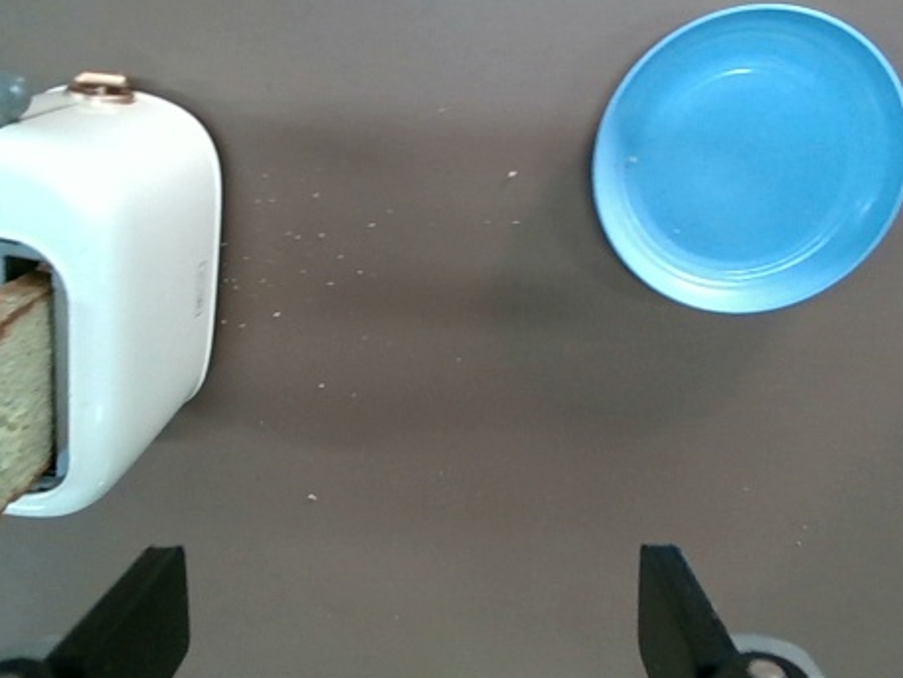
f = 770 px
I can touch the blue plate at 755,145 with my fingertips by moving 7.8 in right, 4.5 in up and 13.6 in forward.
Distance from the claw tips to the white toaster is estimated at 11.5 in.
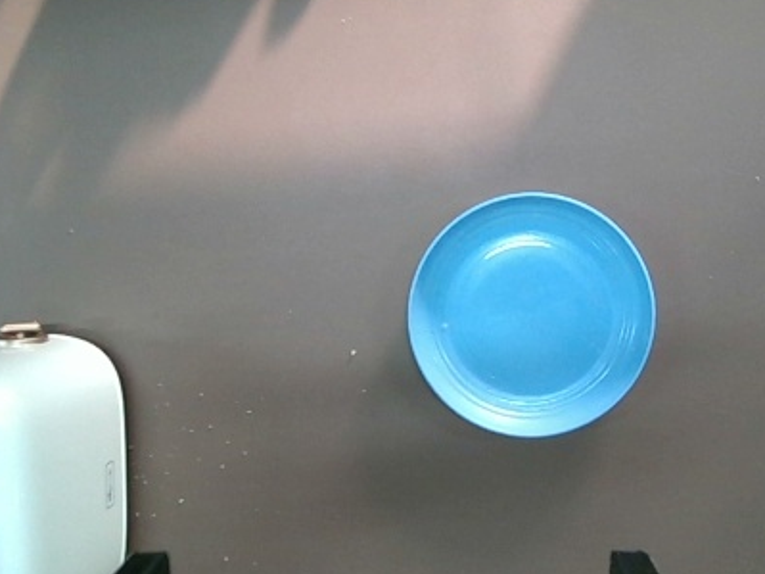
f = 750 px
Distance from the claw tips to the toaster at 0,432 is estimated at 16.3 in.
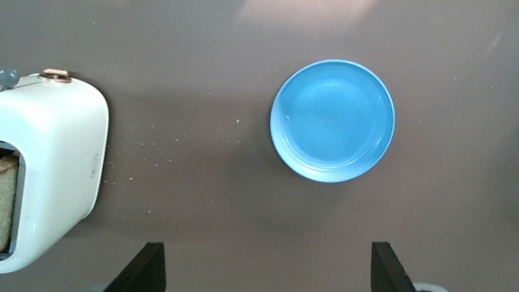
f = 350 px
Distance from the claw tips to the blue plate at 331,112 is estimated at 16.4 in.
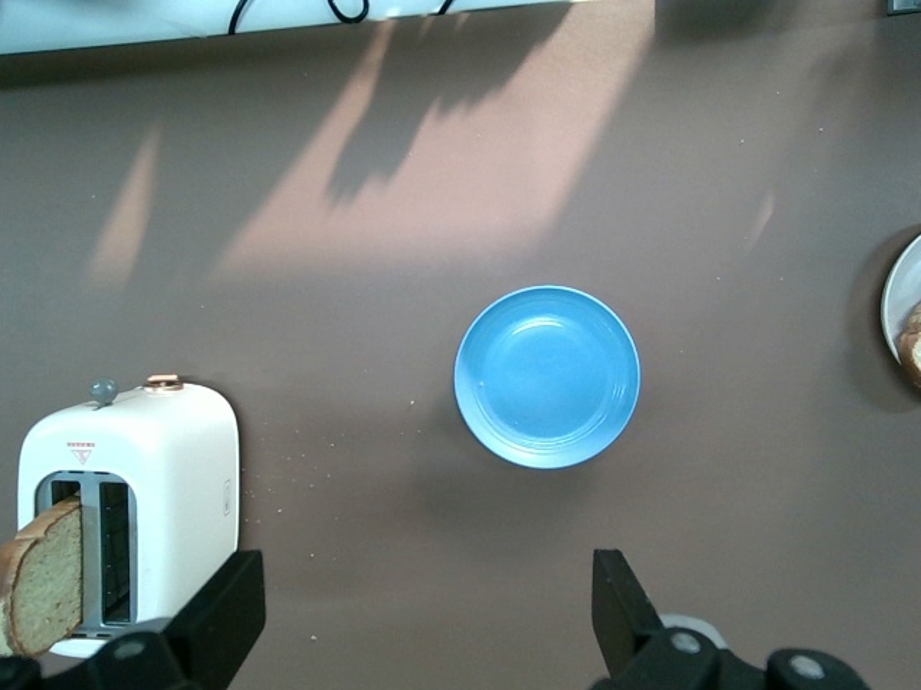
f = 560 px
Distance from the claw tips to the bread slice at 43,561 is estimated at 17.2 in.
